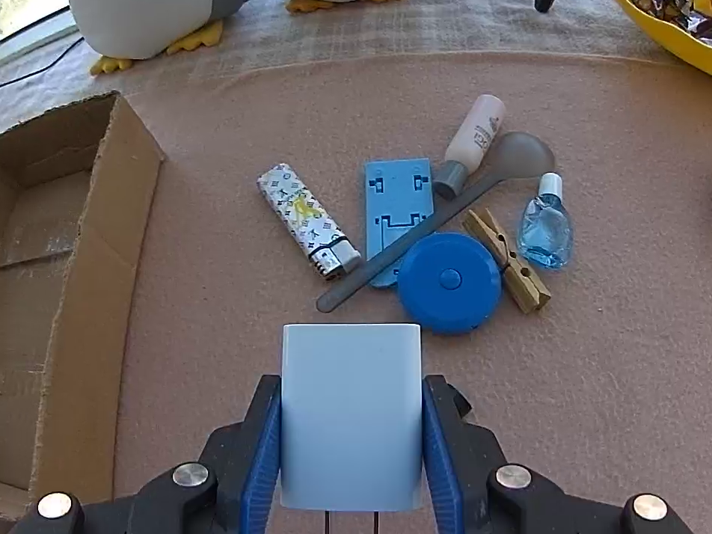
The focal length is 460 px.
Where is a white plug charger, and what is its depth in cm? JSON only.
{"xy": [348, 407], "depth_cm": 10.6}
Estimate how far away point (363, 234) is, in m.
0.252
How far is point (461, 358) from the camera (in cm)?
21.3
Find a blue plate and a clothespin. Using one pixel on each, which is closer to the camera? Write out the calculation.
Blue plate: at (397, 217), depth ~ 24.7 cm
Clothespin: at (505, 259), depth ~ 21.7 cm
Depths: 21.7 < 24.7
Closer to the camera: clothespin
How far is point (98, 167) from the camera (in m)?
0.226
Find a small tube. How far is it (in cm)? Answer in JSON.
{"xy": [475, 138], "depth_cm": 24.6}
